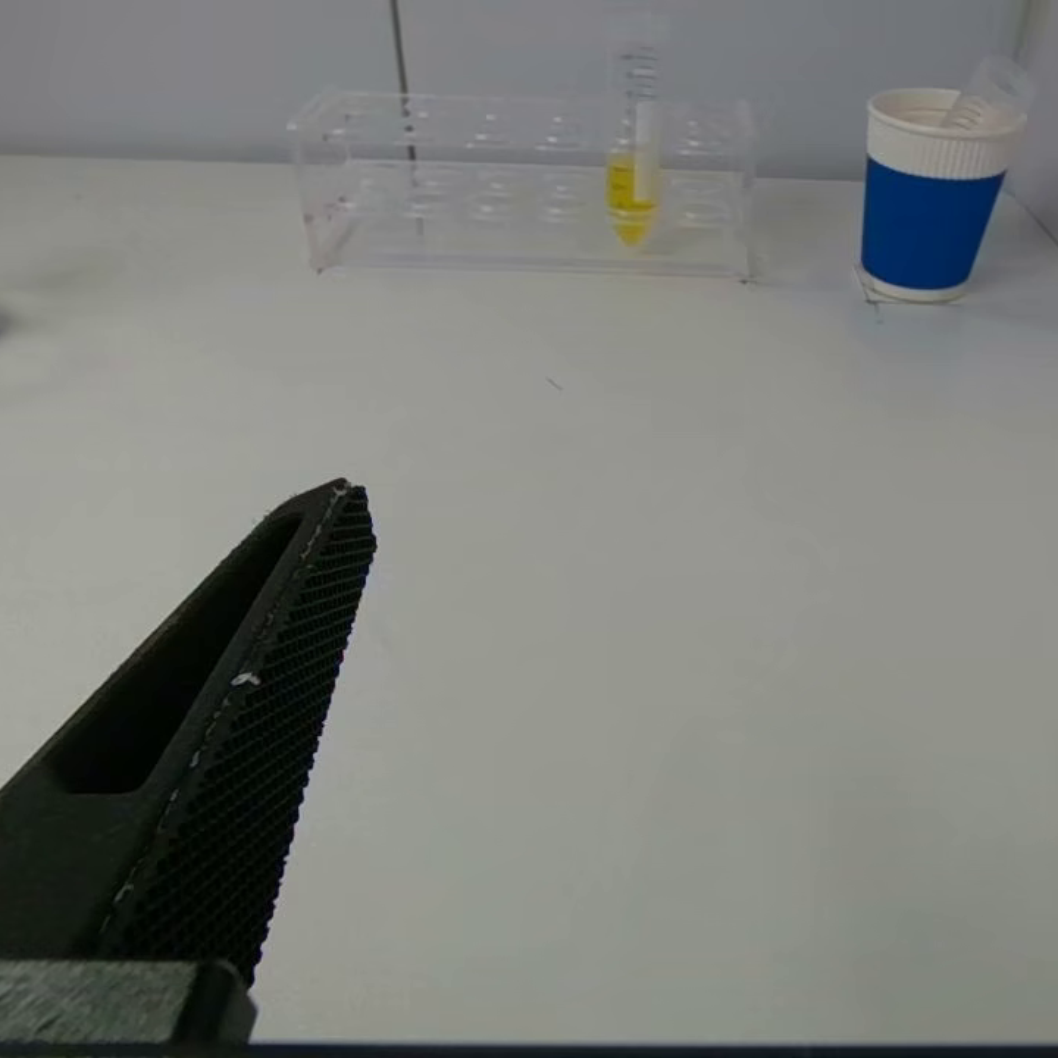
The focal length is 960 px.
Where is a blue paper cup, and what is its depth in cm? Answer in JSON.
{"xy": [935, 166], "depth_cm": 45.4}
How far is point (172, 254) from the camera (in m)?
0.523
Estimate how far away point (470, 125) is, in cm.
65.3
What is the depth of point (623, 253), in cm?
52.3
